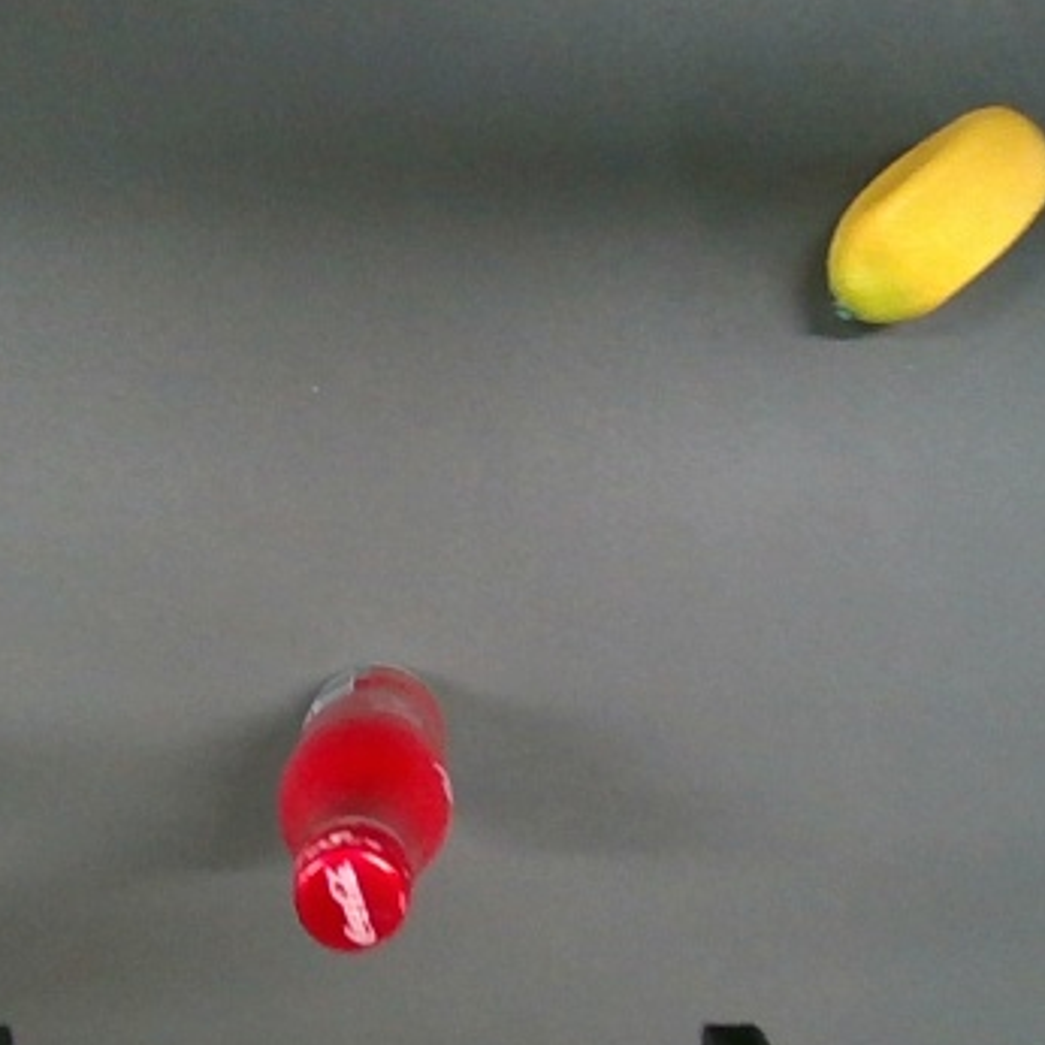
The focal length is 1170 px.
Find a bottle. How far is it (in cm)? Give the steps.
Position in the image: (366, 789)
Edge pixels: (279, 807), (451, 807)
Size in the image = 451 - 279 = 172 px
Physical size: about 4.8 cm
Depth = focal length * physical size / size in the image = 1170 * 4.8 / 172 = 32.7 cm
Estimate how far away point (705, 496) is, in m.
0.443
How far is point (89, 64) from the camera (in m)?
0.415
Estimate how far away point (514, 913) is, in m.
0.465
